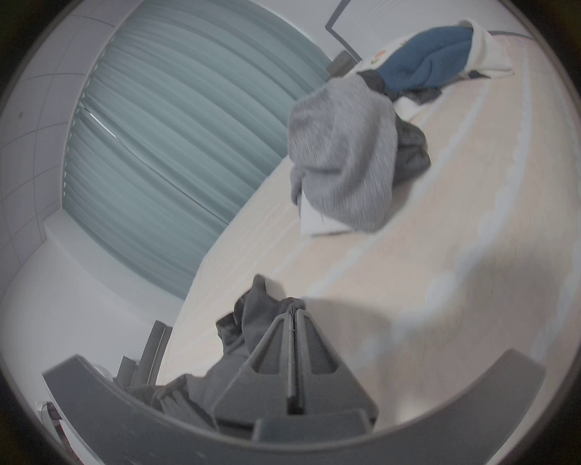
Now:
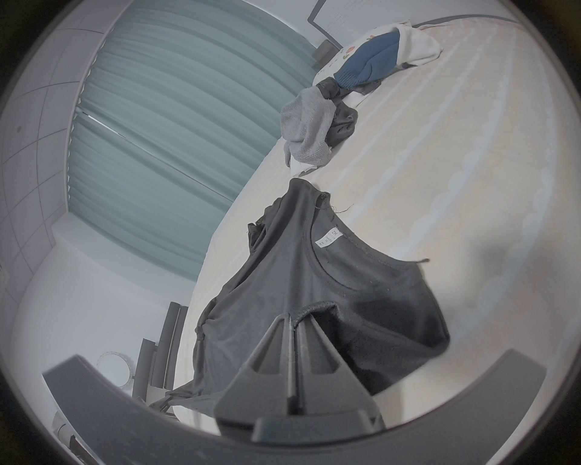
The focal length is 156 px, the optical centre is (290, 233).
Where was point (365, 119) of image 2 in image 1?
[450, 144]
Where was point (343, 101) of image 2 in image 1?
[394, 108]
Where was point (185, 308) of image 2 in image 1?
[170, 328]
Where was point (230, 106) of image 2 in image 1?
[233, 118]
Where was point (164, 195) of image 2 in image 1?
[156, 208]
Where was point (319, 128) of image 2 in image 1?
[373, 150]
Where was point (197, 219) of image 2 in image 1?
[189, 238]
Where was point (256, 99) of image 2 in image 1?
[262, 111]
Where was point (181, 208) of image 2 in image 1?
[173, 224]
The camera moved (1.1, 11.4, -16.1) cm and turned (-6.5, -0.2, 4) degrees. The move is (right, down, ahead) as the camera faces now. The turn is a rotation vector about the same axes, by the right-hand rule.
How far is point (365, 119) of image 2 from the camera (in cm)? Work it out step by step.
Same point in image 1: (450, 144)
Lens distortion: too large to triangulate
Depth ≈ 25.4 cm
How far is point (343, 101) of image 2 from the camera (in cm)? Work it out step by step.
Same point in image 1: (394, 108)
Lens distortion: too large to triangulate
Depth ≈ 32.1 cm
